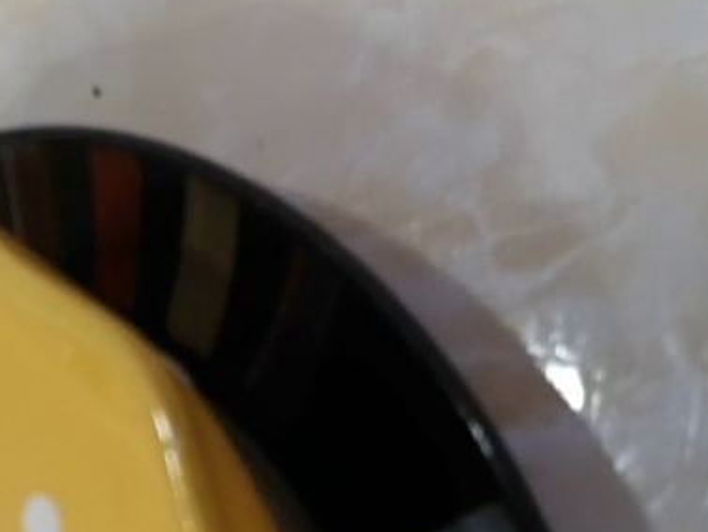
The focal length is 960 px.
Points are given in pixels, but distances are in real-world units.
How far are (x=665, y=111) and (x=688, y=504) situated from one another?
5.6 centimetres

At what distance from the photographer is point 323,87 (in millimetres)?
164

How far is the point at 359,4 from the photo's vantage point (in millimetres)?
164

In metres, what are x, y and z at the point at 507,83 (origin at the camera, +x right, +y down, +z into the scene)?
(0.024, -0.029, 0.149)

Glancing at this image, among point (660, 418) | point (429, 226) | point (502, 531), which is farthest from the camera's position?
point (429, 226)

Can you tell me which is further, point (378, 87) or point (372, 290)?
point (378, 87)

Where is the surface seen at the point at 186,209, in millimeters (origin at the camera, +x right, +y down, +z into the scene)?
(-25, -8, 141)

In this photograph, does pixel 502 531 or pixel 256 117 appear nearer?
pixel 502 531

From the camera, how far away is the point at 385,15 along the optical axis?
0.16 metres

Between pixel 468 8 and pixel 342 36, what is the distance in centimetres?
2.3

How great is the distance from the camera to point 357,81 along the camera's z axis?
162 millimetres

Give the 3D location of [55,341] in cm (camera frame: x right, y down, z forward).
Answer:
(-3.7, 0.9, 11.5)

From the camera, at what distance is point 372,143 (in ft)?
0.52

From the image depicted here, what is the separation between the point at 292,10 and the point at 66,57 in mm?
56

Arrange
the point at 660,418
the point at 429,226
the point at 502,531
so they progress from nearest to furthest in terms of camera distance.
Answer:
1. the point at 502,531
2. the point at 660,418
3. the point at 429,226

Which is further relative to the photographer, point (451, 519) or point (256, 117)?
point (256, 117)

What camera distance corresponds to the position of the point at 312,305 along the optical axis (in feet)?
0.42

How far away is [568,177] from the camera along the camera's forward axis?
14.1cm

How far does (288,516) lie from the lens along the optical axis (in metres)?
0.14

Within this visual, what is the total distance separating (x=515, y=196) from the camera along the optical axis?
145mm

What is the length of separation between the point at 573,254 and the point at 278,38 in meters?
0.07

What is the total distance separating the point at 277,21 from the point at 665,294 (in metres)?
0.09
